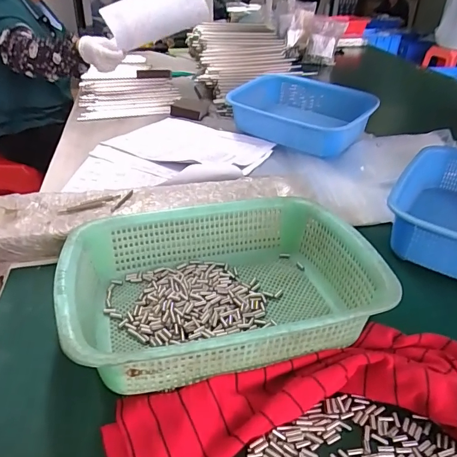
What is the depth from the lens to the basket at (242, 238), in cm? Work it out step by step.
Edge pixels: (56, 329), (398, 279)
True size parallel to the image plane ≈ 35.4 cm
Size in pixels = √((398 - 56)² + (329 - 279)²) = 346 px
Focal length ≈ 410 px
Distance from the camera = focal length · true size / size in pixels = 410 · 35.4 / 346 = 41.9 cm
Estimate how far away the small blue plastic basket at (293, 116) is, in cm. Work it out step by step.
Edge pixels: (226, 95), (364, 130)
True size parallel to the image plane ≈ 31.3 cm
Size in pixels = √((364 - 226)² + (130 - 95)²) = 142 px
Distance from the camera = focal length · true size / size in pixels = 410 · 31.3 / 142 = 90.4 cm
